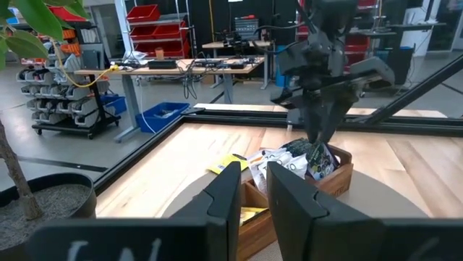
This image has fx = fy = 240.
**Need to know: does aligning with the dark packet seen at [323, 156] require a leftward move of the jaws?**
No.

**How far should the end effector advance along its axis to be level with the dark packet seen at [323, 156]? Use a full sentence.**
Ignoring sideways offset, the dark packet seen at [323, 156] is ahead of the fingertips along the gripper's pointing direction by 21.2 cm.

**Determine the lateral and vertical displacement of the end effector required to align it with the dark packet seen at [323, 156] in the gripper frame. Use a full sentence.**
In the gripper's frame, pointing the fingers straight at the dark packet seen at [323, 156] calls for a shift of 12.0 cm to the right and 9.4 cm down.

